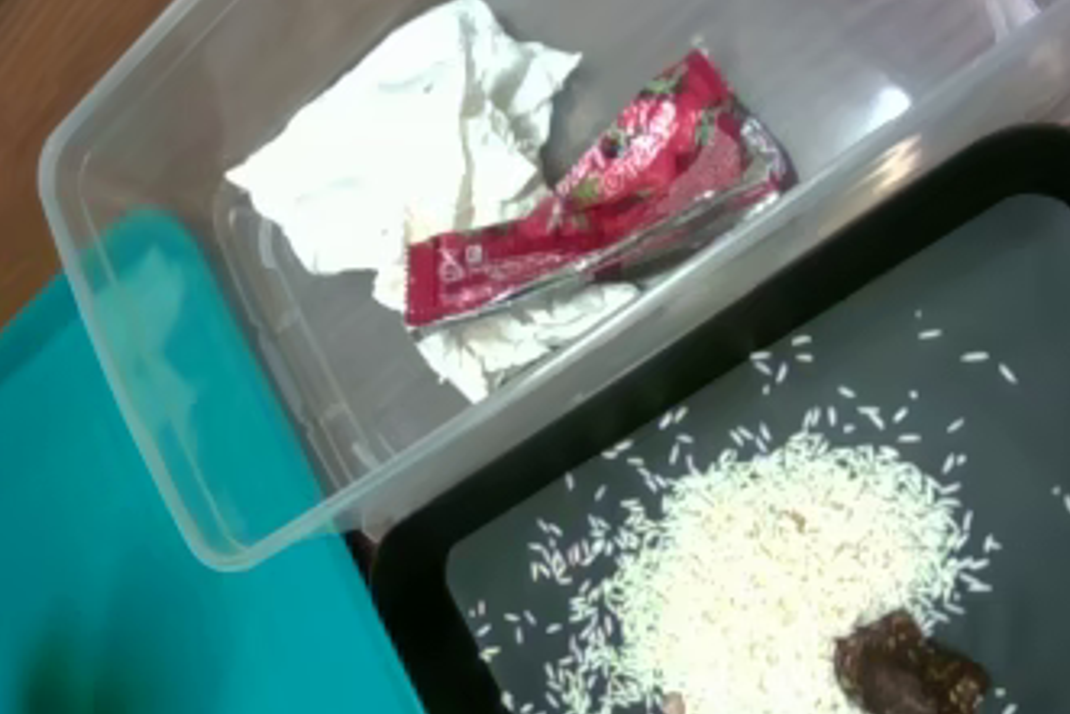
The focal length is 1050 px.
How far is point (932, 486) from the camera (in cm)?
32.7
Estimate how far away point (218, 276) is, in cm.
46.9
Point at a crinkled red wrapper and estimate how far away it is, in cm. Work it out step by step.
Position in the image: (686, 163)
Edge pixels: (444, 324), (748, 116)
Size in pixels = sqrt((748 - 444)**2 + (324 - 116)**2) = 368 px
Physical size ~ 12.1 cm
Distance = focal length * physical size / size in pixels = 1050 * 12.1 / 368 = 34.5 cm
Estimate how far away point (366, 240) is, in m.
0.413
